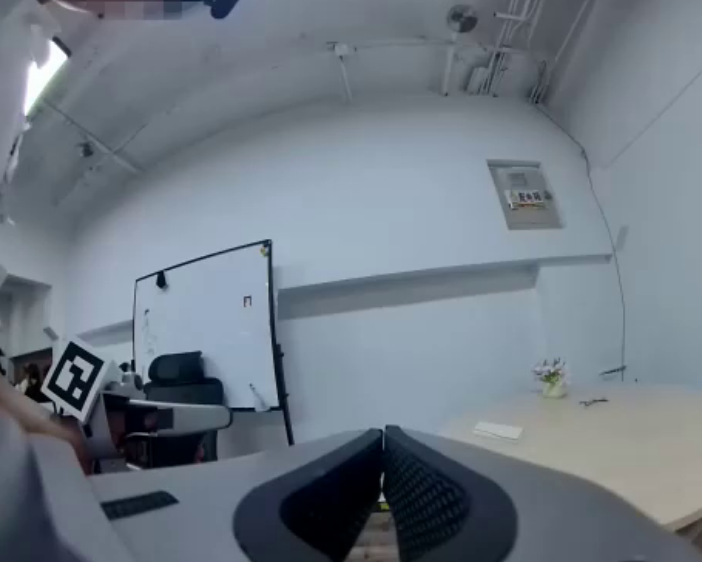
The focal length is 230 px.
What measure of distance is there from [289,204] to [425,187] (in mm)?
900

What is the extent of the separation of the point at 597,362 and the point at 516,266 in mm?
868

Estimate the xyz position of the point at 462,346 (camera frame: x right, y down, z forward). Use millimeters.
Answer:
(666, 388, 1254)

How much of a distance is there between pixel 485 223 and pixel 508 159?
0.63m

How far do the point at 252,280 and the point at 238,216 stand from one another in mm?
636

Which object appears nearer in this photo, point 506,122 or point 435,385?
point 435,385

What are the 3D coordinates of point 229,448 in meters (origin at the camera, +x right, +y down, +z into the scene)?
(-0.876, 1.090, 1.279)

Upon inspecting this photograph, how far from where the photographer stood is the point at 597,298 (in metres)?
1.04

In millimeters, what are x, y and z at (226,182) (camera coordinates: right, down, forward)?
(-1009, -796, 1775)

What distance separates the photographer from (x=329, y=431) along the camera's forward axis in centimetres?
125.7

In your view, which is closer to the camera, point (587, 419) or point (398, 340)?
point (587, 419)

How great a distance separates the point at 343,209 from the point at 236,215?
0.79 meters

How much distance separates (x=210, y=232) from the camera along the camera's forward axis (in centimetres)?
166.0

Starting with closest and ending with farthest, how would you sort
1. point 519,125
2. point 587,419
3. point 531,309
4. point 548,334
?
point 587,419 < point 548,334 < point 531,309 < point 519,125

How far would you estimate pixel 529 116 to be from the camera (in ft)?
4.87

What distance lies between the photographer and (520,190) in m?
1.35

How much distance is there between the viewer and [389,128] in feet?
5.35

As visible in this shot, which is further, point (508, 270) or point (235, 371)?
point (508, 270)

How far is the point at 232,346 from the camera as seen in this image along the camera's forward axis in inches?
47.38

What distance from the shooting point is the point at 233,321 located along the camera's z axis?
4.070 feet

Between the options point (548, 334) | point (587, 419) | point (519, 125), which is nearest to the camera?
point (587, 419)

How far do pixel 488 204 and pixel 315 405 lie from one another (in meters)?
1.68

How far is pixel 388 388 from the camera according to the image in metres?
1.27
